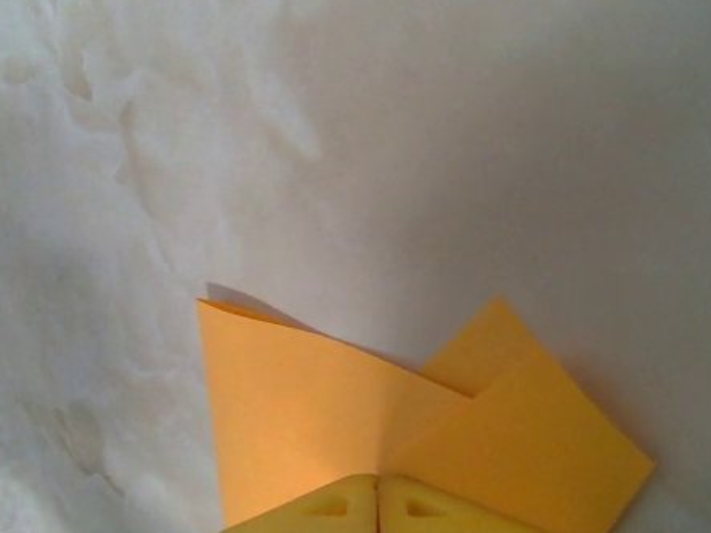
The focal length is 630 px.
Query: Between the paper plane at column 326, row 408 and the spot at column 24, row 31, what's closest to the camera?
Result: the paper plane at column 326, row 408
Query: Between the spot at column 55, row 469 and the spot at column 520, row 297, what's closest to the camera?
Result: the spot at column 520, row 297
Query: Between the spot at column 161, row 105 and the spot at column 679, row 527, what's closest to the camera?
Result: the spot at column 679, row 527
Query: Between the spot at column 235, row 198 and the spot at column 82, row 195, what's closest to the camera?
Result: the spot at column 235, row 198
Query: Estimate the true distance between the spot at column 520, row 297 and the spot at column 24, row 31.
Result: around 5 inches
